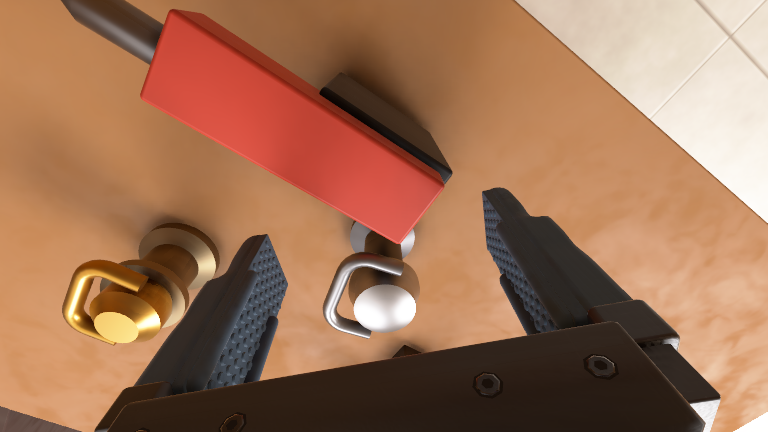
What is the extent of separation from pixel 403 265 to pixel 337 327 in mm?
55

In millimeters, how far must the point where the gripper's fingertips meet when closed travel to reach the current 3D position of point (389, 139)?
45

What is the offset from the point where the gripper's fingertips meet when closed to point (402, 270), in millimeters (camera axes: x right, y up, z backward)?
(12, -18, -31)

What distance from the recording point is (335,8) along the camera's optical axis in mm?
202

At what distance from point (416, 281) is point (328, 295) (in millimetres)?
50

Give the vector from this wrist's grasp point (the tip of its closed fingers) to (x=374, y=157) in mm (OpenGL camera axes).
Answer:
(-2, 34, 10)

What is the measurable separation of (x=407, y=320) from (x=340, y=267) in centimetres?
4.9

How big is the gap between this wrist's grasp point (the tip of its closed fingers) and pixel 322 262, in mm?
137

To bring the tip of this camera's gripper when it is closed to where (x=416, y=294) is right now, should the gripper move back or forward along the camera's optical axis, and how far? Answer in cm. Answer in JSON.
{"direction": "forward", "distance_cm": 5.0}

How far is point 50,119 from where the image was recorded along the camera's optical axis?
22.6 cm

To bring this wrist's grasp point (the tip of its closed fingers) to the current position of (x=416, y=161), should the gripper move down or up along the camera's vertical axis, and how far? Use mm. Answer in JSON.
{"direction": "up", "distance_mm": 34}

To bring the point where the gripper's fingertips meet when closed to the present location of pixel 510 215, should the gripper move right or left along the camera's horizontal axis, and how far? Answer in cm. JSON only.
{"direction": "right", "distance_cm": 4.6}

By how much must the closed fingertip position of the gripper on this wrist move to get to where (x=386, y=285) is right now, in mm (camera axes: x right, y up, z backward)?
(3, -26, -32)

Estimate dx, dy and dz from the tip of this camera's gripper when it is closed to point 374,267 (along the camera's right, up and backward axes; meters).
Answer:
(-0.003, -0.016, -0.030)

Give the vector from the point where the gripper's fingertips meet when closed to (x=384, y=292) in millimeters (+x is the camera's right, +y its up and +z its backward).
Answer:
(2, -30, -32)

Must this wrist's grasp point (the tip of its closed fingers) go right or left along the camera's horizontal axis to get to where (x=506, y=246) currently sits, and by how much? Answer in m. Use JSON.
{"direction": "right", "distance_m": 0.041}

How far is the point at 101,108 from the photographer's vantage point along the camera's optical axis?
0.733 feet

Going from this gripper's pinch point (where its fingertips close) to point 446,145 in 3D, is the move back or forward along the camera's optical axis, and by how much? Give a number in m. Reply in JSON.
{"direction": "forward", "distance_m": 0.086}

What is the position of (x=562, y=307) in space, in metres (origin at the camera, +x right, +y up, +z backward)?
(0.041, -0.021, -0.081)

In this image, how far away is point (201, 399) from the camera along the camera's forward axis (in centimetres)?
6.6
